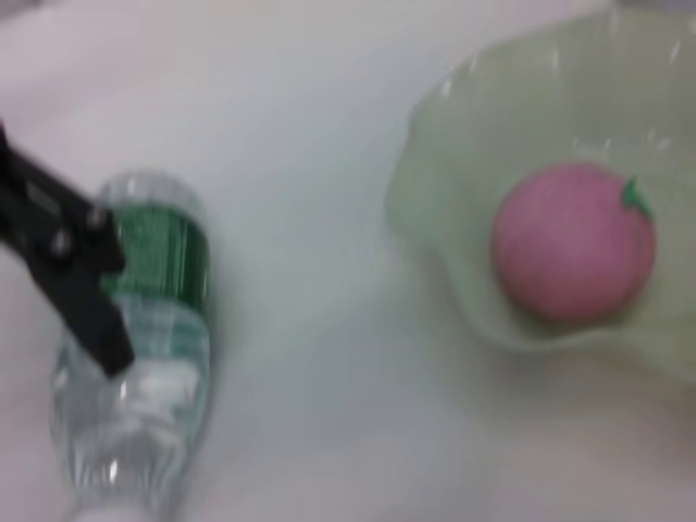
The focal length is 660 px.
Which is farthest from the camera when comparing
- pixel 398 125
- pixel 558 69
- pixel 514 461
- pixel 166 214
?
pixel 398 125

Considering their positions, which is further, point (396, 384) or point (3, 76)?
point (3, 76)

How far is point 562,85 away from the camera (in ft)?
1.10

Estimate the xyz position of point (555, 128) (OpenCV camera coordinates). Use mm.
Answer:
(103, -69, 342)

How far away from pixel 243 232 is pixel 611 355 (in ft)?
0.64

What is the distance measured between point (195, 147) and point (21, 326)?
14.9 centimetres

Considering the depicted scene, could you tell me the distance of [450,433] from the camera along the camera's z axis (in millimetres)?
262

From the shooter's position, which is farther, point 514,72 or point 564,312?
point 514,72

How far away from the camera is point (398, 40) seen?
461 mm

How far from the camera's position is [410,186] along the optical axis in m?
0.29

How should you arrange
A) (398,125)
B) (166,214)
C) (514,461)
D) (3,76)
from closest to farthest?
(514,461) → (166,214) → (398,125) → (3,76)

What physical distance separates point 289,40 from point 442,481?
0.35 meters

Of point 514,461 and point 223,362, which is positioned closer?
point 514,461

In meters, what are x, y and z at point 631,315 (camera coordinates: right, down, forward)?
(0.118, 0.023, 0.283)

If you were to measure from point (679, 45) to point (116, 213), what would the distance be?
10.94 inches

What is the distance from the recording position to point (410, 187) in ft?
0.94

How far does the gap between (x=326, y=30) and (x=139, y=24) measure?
0.16 meters

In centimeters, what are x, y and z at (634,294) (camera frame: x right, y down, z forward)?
(11.1, 1.3, 26.3)

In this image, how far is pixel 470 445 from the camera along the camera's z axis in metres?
0.26

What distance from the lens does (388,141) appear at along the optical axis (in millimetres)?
391

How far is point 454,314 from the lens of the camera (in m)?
0.30

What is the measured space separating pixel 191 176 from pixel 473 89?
0.18 metres

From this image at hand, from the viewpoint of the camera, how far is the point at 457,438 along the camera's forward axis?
0.26 m
